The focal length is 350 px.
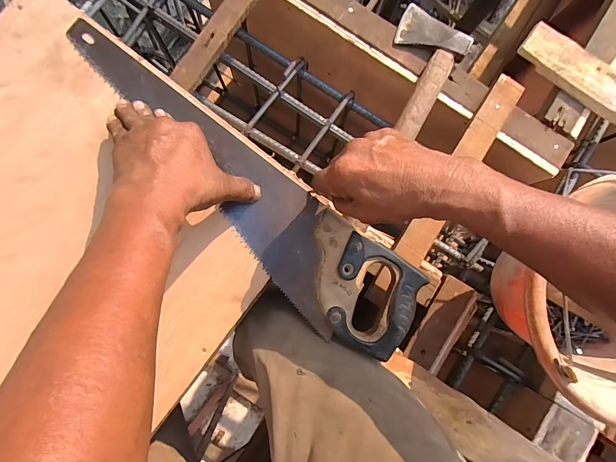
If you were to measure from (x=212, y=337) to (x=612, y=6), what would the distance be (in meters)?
0.71

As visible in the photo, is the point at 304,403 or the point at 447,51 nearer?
the point at 304,403

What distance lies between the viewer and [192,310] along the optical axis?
39.7 centimetres

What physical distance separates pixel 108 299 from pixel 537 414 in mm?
534

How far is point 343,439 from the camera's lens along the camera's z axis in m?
0.36

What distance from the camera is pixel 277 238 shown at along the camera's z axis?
1.319 feet

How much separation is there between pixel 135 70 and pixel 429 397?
51.4 centimetres

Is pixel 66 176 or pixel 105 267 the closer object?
pixel 105 267

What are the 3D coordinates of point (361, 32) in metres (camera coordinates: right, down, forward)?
(0.073, -0.270, 0.480)

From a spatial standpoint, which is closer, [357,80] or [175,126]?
[175,126]

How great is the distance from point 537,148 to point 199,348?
1.681ft

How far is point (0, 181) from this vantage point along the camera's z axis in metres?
0.38

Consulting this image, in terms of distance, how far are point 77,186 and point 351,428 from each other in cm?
38.9

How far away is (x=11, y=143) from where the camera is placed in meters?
0.38

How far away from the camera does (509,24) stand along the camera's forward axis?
92.8 centimetres

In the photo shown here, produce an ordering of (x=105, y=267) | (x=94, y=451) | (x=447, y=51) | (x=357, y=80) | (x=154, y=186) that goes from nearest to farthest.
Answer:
(x=94, y=451)
(x=105, y=267)
(x=154, y=186)
(x=447, y=51)
(x=357, y=80)

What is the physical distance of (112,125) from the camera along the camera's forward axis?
0.36 metres

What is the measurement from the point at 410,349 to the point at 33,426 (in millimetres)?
395

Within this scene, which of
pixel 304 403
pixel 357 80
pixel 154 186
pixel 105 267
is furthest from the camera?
pixel 357 80

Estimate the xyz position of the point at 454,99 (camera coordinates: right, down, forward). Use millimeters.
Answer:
(201, -181, 486)

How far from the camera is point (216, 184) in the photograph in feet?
1.09

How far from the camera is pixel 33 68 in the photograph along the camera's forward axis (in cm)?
38.4

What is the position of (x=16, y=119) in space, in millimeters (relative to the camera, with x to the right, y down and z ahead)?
(-312, -119, 379)
